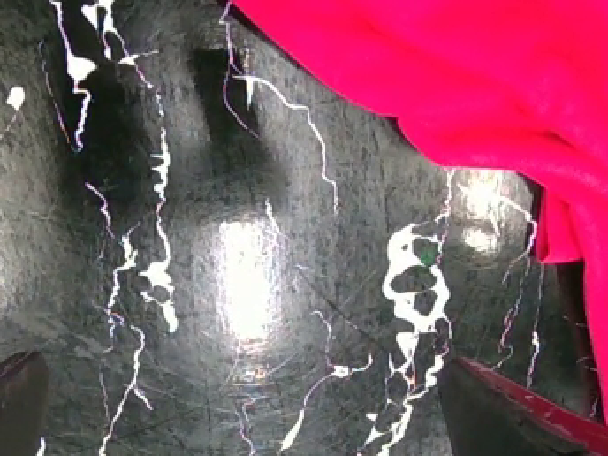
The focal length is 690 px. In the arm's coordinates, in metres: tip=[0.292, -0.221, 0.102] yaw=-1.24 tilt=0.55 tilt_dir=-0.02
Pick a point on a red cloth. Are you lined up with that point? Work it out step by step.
Red cloth: at (587, 25)
Where the gripper would land: (192, 255)
Error right in the picture: about 0.111 m
Error up in the picture: about 0.075 m
Picture right, in the arm's axes = (cos(yaw), sin(yaw)) = (cos(-1.24), sin(-1.24)) = (0.325, -0.946)
Picture up, in the arm's axes = (-sin(yaw), cos(yaw)) = (0.946, 0.325)
Move = error right * picture right + error up * picture up = 0.111 * (0.325, -0.946) + 0.075 * (0.946, 0.325) = (0.107, -0.081) m
Goal = tip + move = (0.292, -0.221) + (0.107, -0.081) = (0.399, -0.302) m
Length of the move = sqrt(0.107^2 + (-0.081)^2) = 0.134 m
Lined up (within 0.02 m)? 0.134 >= 0.02, so no
